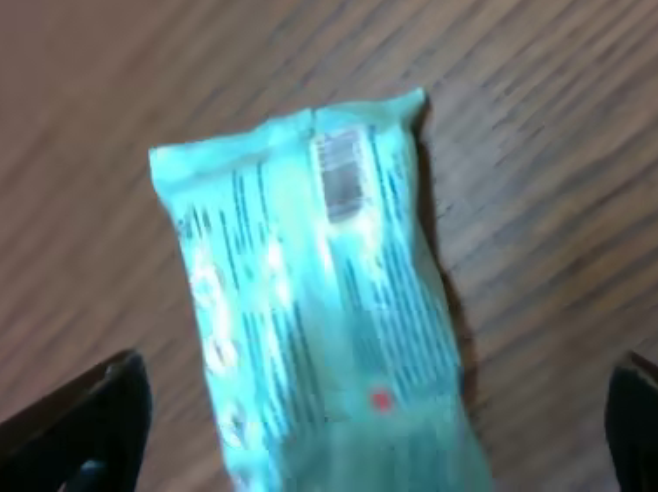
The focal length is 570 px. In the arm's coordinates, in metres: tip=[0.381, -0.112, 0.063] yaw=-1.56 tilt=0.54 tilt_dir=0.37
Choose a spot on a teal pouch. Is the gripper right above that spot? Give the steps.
Teal pouch: pixel (320, 307)
Where the gripper would land: (419, 323)
Gap right in the image: about -0.026 m
Gap up in the image: about 0.004 m
Image right, in the arm's axes = (cos(yaw), sin(yaw)) = (cos(-1.56), sin(-1.56)) = (0.011, -1.000)
Image up, in the arm's axes = (-sin(yaw), cos(yaw)) = (1.000, 0.011)
Move = gap right * image right + gap up * image up = -0.026 * (0.011, -1.000) + 0.004 * (1.000, 0.011) = (0.004, 0.026) m
New position = tip + move = (0.381, -0.112) + (0.004, 0.026) = (0.385, -0.086) m
Distance to move = sqrt(0.004^2 + 0.026^2) = 0.026 m
Lined up (within 0.02 m)? 0.026 >= 0.02, so no
